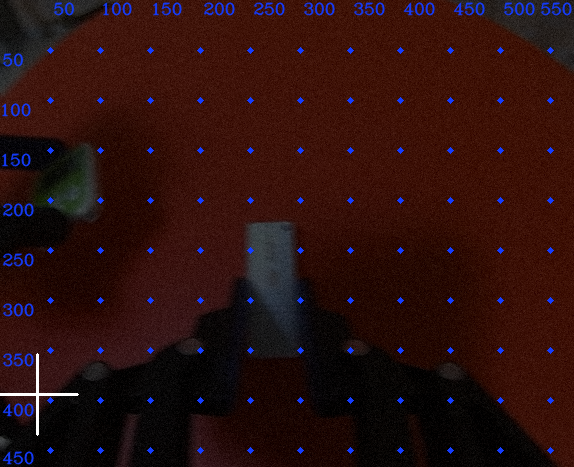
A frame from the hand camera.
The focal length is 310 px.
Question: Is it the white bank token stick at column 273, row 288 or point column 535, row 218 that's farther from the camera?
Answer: Point column 535, row 218.

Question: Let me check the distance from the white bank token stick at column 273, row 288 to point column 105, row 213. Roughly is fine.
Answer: Approximately 11cm.

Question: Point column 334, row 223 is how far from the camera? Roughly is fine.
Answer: Approximately 15cm.

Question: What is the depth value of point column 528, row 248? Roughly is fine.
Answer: Approximately 14cm.

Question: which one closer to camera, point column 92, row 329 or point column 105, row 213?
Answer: Point column 92, row 329.

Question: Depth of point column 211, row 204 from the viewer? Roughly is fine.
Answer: Approximately 16cm.

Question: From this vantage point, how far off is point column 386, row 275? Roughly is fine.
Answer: Approximately 14cm.

